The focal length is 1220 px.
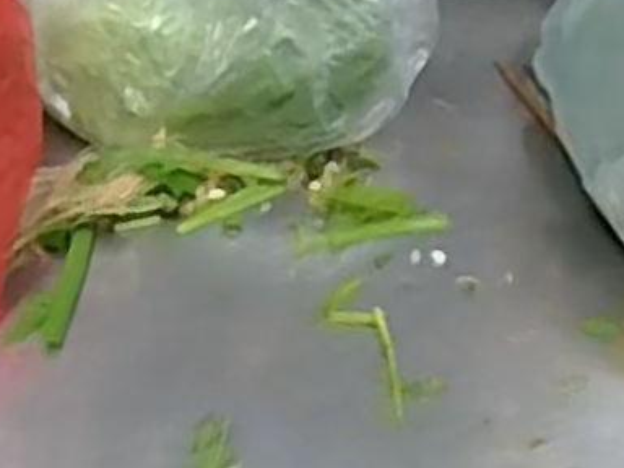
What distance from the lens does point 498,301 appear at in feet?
1.79

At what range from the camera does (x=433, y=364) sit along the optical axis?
51.9 cm

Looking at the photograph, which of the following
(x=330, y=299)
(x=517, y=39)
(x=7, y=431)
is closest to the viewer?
(x=7, y=431)

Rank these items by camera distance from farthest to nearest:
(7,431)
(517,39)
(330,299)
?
1. (517,39)
2. (330,299)
3. (7,431)

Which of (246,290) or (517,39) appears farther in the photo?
(517,39)

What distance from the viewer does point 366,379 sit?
512 mm

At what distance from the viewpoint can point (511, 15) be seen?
2.205 ft

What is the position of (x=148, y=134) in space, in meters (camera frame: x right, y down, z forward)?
(-0.076, -0.046, 0.564)

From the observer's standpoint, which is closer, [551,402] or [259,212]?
[551,402]

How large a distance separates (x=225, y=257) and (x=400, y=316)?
0.08 metres

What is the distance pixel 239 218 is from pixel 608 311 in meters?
0.17

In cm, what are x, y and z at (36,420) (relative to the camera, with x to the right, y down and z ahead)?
(-11.2, 7.6, 48.8)

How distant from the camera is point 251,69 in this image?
21.77 inches

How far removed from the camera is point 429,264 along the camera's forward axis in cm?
55.7

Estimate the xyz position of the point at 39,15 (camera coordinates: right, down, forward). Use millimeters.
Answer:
(-126, -102, 562)

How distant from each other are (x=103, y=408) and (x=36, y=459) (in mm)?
34

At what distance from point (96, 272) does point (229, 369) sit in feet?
0.27

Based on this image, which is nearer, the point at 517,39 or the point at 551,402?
the point at 551,402

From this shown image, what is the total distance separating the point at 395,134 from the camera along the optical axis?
0.61m

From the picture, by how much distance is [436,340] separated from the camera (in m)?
0.53

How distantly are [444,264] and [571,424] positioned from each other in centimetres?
9.6

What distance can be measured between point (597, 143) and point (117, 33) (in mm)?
218

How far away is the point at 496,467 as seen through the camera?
1.601 feet
